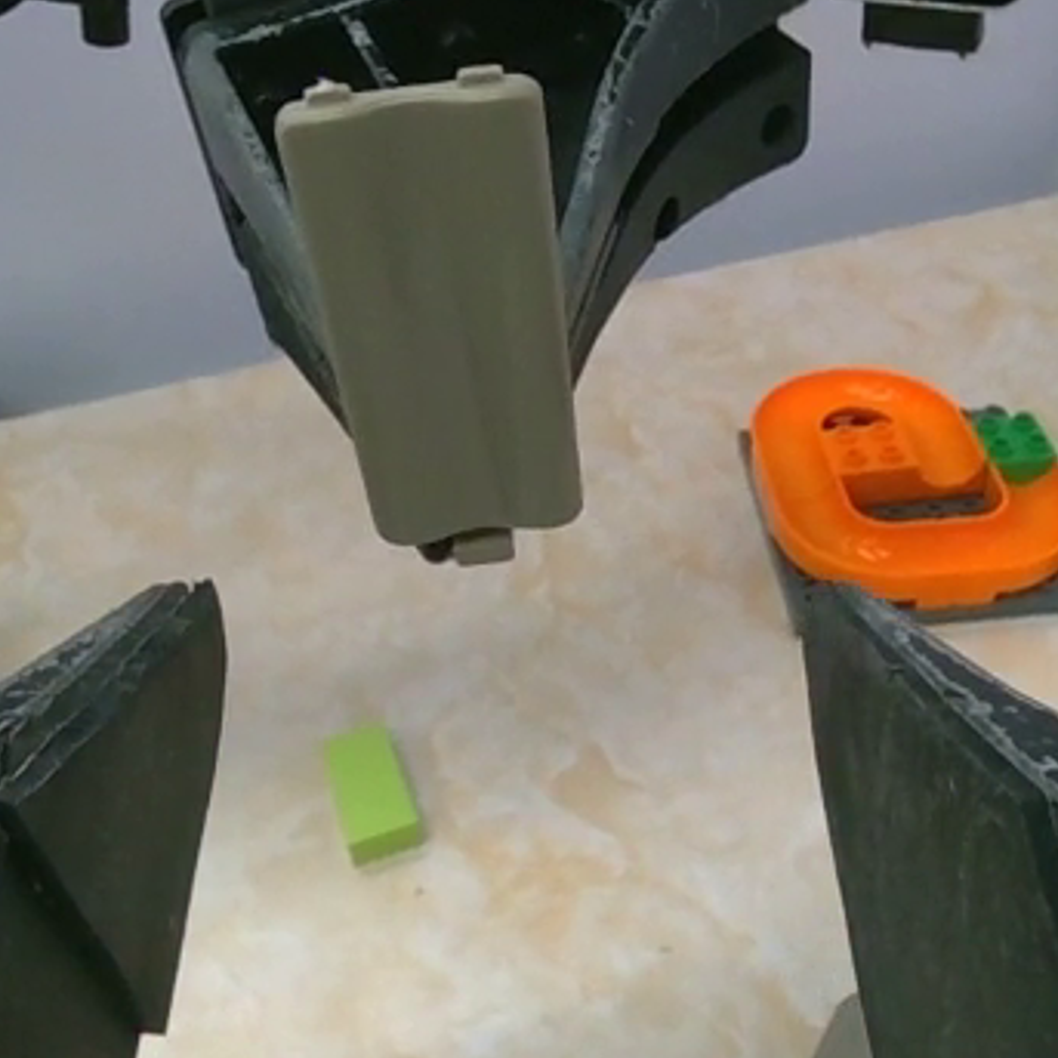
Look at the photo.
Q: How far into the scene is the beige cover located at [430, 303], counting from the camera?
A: 14.5 centimeters
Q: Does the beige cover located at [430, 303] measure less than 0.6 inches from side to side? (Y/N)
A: N
